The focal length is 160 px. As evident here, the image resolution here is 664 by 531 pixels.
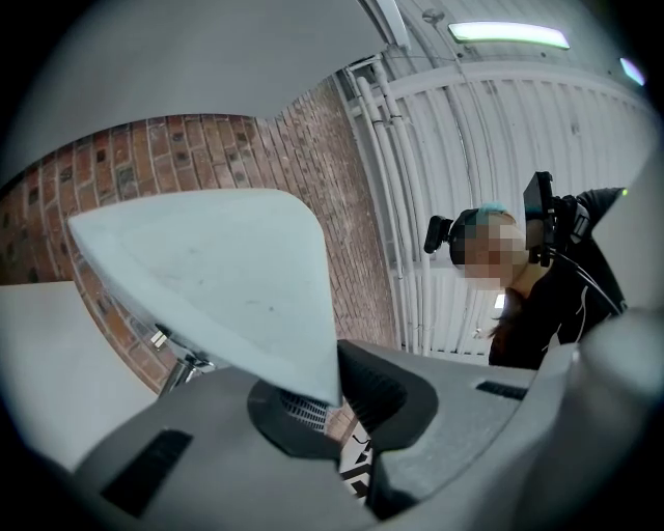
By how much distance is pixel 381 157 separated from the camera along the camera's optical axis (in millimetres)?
1190

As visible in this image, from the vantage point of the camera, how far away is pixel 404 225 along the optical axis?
4.580ft

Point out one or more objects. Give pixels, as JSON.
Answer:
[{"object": "white lampshade", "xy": [229, 281]}]

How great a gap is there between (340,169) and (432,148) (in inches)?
43.35

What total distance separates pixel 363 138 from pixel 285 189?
4.262 ft

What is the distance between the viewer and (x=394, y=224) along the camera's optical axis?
1.432 metres

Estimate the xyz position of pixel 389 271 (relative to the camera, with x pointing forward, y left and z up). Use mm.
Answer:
(1832, -666, -93)

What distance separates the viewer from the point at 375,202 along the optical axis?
1.529m

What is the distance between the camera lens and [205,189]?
38.2 centimetres

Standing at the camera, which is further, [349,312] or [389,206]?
[389,206]

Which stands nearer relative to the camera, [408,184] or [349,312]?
[349,312]

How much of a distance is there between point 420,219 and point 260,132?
1.348m

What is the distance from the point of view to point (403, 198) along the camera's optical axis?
130.9 centimetres

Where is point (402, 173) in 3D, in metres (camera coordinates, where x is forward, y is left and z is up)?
(1.516, -0.745, 0.992)

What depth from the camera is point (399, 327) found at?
2.073 meters

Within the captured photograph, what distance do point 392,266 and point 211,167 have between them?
1.848 metres

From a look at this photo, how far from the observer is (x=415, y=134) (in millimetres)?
1245

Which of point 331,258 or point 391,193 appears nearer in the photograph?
point 331,258
